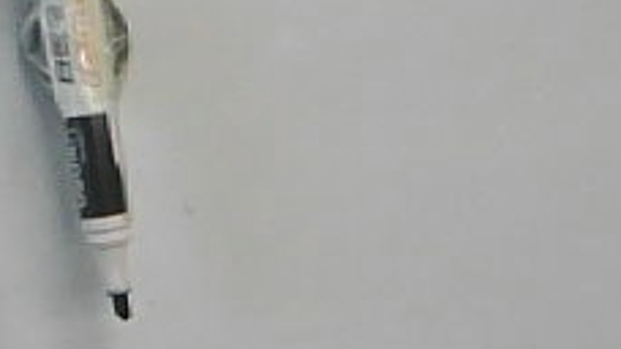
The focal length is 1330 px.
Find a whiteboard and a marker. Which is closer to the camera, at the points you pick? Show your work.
Whiteboard: at (597, 246), depth ≈ 41.2 cm
Marker: at (74, 17), depth ≈ 35.9 cm
Depths: 35.9 < 41.2
Answer: marker
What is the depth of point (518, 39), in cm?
39.8
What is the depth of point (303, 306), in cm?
40.5
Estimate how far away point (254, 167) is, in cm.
39.7
